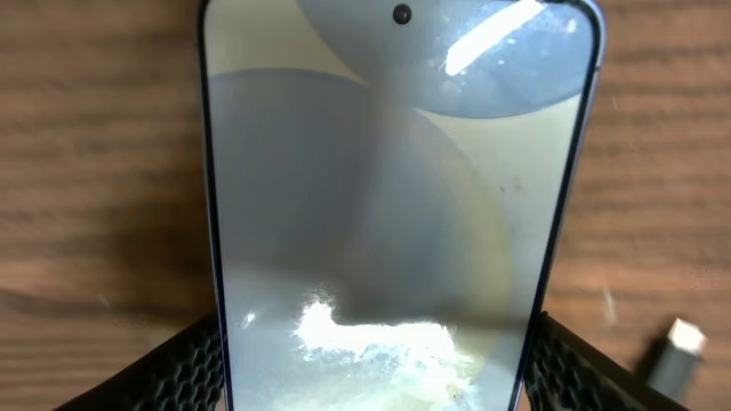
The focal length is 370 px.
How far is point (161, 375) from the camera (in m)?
0.069
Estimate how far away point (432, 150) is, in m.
0.069
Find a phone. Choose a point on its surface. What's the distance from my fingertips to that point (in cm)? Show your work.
Where the fingertips would meet: pixel (362, 337), depth ≈ 9.5 cm
Phone: pixel (396, 110), depth ≈ 6.6 cm
Ahead = object depth − fingertip depth = 6.6 − 9.5 = -2.9 cm
Right of the fingertips ≈ 0.6 cm
Down from the fingertips ≈ -5.1 cm
Distance = √(ahead² + right² + down²) = √((-2.9)² + 0.6² + (-5.1)²) = 5.9 cm
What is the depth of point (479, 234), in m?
0.075
